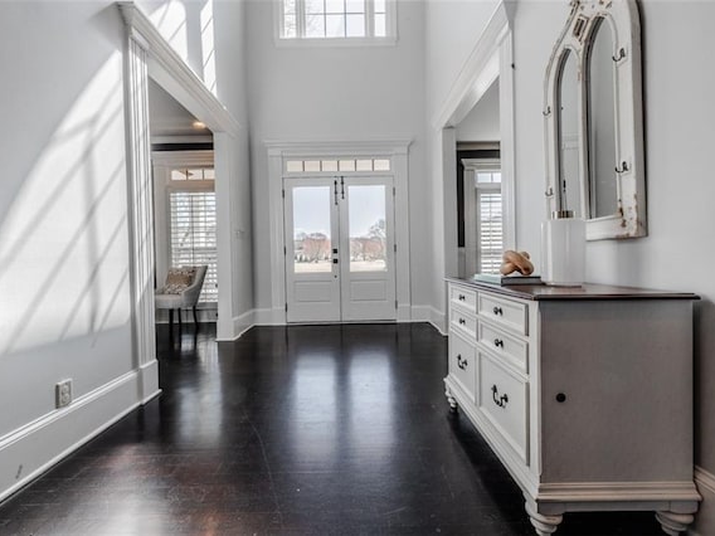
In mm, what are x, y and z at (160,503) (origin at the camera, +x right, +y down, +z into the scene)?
(-766, 917, 1578)

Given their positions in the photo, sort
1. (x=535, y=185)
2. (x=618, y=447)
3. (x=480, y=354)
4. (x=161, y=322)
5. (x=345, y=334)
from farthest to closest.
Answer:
(x=161, y=322) > (x=345, y=334) > (x=535, y=185) > (x=480, y=354) > (x=618, y=447)

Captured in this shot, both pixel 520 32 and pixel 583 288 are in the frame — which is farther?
pixel 520 32

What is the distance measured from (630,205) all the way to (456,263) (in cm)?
333

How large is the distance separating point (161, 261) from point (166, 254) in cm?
12

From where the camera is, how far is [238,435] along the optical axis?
2.18 m

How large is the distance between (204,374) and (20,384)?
1.69 m

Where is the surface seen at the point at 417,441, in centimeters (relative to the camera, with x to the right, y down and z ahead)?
(30, 88, 208)

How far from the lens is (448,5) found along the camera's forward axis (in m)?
4.43

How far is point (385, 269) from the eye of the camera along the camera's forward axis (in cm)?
590

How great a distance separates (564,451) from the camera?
1360 mm

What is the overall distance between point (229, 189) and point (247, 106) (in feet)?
5.24

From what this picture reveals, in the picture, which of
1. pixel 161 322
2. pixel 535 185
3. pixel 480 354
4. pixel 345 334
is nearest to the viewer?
pixel 480 354

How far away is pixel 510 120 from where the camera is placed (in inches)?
111

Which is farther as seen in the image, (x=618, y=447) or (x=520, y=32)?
(x=520, y=32)

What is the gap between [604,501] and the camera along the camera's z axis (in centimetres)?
135

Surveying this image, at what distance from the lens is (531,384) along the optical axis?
1.41 m

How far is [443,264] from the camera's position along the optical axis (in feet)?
16.2

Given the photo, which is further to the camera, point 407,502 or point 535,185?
point 535,185

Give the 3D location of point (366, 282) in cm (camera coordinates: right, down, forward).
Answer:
(13, 21, 589)

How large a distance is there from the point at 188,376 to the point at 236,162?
2.84 metres

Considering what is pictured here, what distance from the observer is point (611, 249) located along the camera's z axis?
179 centimetres

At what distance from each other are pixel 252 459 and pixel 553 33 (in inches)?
106
